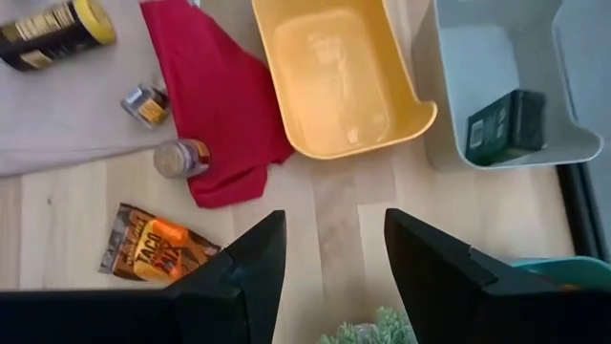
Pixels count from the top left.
(1) If grasping right here misses the brown-lidded jar @ (x=182, y=159), was the gripper too far to the right or left in the camera view?
Solution: right
(2) Which way, right or left, would I slide the gripper in a photo edit to move it toward the brown-lidded jar @ (x=182, y=159)?
Solution: left
